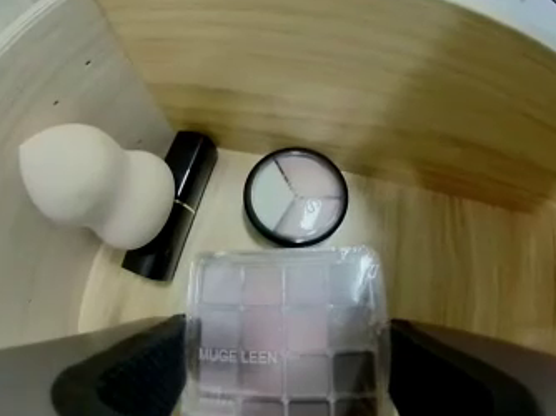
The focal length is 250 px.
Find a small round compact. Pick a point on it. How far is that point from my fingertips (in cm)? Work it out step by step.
Where the fingertips would meet: pixel (272, 315), depth ≈ 10.7 cm
Small round compact: pixel (297, 197), depth ≈ 11.9 cm
Forward = object depth − fingertip depth = 11.9 − 10.7 = 1.2 cm
Right of the fingertips ≈ 1.1 cm
Down from the fingertips ≈ -5.3 cm
Distance = √(forward² + right² + down²) = √(1.2² + 1.1² + (-5.3)²) = 5.5 cm
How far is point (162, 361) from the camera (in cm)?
6.8
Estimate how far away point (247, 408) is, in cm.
7.8
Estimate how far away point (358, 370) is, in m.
0.08
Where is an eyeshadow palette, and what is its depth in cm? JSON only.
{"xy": [288, 346], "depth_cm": 8.6}
